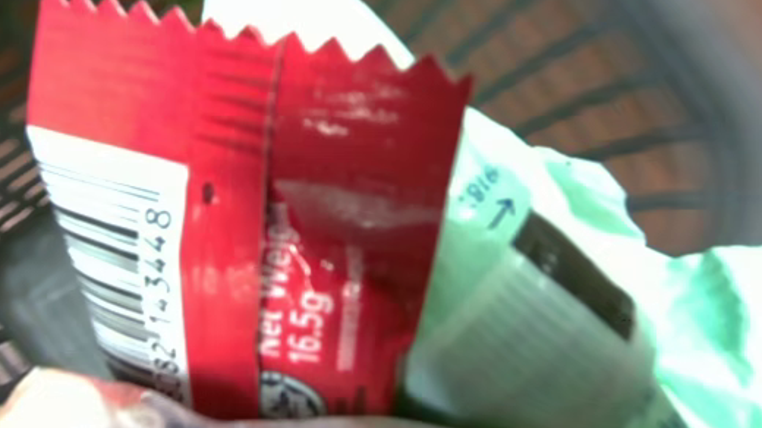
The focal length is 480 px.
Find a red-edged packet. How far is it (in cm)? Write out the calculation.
Pixel: (245, 156)
Endpoints: (47, 184), (431, 258)
Size in the image = √((431 − 47)² + (258 − 184)²) = 391 px
True size ≈ 5.6 cm
Depth = focal length × true size / size in the image = 480 × 5.6 / 391 = 6.9 cm
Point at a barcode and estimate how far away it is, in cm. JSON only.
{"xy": [115, 186], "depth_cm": 6.7}
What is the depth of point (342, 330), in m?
0.069
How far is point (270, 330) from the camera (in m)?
0.070
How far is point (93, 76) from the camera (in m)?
0.064
